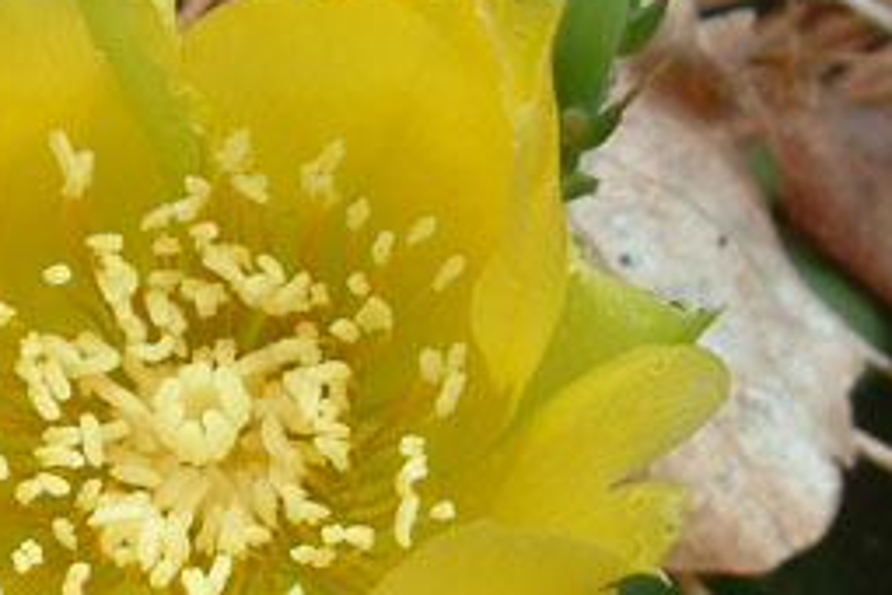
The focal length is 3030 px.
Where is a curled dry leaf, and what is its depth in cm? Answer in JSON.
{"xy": [753, 292], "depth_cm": 24.1}
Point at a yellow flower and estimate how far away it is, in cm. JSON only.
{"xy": [183, 386], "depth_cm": 22.0}
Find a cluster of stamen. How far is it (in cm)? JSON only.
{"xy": [204, 404], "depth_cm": 22.0}
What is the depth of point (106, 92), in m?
0.216
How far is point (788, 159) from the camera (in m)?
0.254
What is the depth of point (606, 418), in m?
0.198
